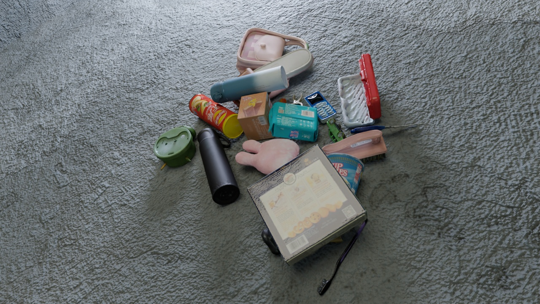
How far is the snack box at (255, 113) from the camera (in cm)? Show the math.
Edge pixels: (256, 93), (256, 140)
Physical size across the view: about 13.1 cm
Apparent size = 140 - 93 = 47 px
Focal length: about 390 px
Distance = focal length * physical size / apparent size = 390 * 13.1 / 47 = 108.7 cm
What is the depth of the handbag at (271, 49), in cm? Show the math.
Edge pixels: (236, 68), (306, 42)
Physical size across the view: about 24.9 cm
Apparent size = sqrt((306 - 236)^2 + (68 - 42)^2) = 75 px
Distance = focal length * physical size / apparent size = 390 * 24.9 / 75 = 129.5 cm
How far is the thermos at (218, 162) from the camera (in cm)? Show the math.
Edge pixels: (202, 129), (229, 204)
Physical size across the view: about 20.9 cm
Apparent size = sqrt((229 - 202)^2 + (204 - 129)^2) = 80 px
Distance = focal length * physical size / apparent size = 390 * 20.9 / 80 = 101.9 cm
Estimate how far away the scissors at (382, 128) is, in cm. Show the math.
Edge pixels: (350, 132), (421, 123)
Physical size across the view: about 17.2 cm
Apparent size = sqrt((421 - 350)^2 + (132 - 123)^2) = 72 px
Distance = focal length * physical size / apparent size = 390 * 17.2 / 72 = 93.2 cm
